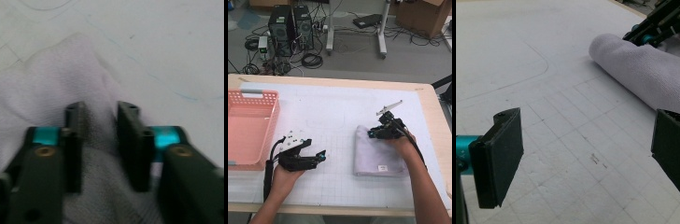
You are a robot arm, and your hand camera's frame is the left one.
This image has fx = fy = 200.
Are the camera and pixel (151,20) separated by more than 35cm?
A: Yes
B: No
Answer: B: No
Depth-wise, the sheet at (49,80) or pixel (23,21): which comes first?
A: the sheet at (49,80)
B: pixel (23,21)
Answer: A: the sheet at (49,80)
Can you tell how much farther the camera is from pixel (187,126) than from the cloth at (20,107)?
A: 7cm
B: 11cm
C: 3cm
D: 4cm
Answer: C: 3cm
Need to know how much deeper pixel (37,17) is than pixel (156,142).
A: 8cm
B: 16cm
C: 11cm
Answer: A: 8cm
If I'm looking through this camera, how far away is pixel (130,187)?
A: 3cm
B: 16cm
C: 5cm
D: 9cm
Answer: D: 9cm
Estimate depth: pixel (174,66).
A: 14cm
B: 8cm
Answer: A: 14cm
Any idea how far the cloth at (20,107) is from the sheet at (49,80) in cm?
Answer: 2cm.
